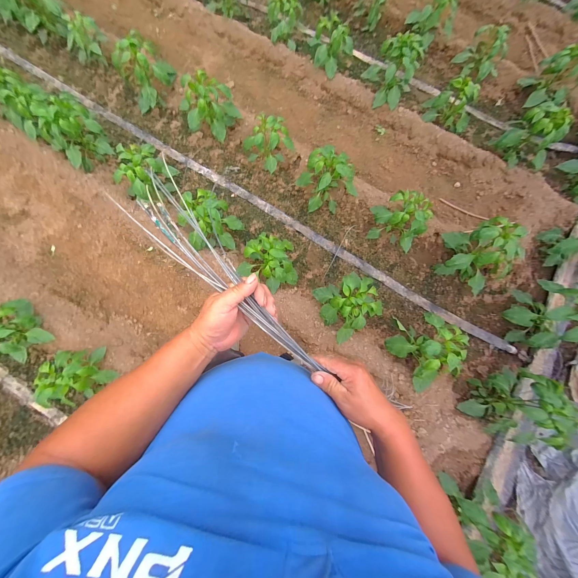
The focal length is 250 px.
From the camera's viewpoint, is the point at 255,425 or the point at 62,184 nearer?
the point at 255,425

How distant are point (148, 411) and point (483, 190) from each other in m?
2.014

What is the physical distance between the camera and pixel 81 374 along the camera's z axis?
3.628ft

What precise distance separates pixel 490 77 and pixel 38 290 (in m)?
2.989

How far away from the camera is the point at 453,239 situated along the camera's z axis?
1319 mm

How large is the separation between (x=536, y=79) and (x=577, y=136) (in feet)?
1.478

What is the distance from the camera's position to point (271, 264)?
119.1 cm

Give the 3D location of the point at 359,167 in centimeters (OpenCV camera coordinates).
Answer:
(46.2, -80.4, 161.7)

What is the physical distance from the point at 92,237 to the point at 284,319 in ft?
4.101

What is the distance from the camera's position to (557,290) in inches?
46.77

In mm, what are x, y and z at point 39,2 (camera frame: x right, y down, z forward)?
(-1556, -1782, 1527)

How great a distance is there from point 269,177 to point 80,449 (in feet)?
5.232

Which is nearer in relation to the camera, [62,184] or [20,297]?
[20,297]

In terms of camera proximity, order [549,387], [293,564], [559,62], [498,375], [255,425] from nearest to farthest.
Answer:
[293,564] → [255,425] → [549,387] → [498,375] → [559,62]

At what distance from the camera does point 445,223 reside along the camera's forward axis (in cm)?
150.4

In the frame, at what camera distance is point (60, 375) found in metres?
1.062

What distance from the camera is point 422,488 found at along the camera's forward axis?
350mm

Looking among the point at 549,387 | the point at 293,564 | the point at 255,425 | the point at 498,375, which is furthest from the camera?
the point at 498,375

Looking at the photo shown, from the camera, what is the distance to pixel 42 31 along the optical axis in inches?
64.71

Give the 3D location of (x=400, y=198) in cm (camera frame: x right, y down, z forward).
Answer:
(57.9, -47.1, 127.9)

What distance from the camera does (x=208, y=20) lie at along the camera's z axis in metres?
1.733

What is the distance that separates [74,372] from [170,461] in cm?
122.6

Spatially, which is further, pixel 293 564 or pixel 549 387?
pixel 549 387
